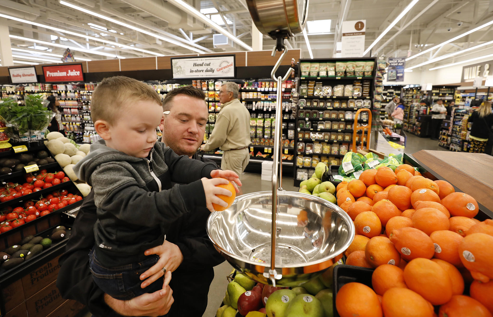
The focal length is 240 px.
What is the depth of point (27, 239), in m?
2.092
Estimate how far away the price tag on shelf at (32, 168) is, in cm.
229.5
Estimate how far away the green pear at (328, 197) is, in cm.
158.8
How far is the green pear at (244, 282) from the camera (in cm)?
131.3
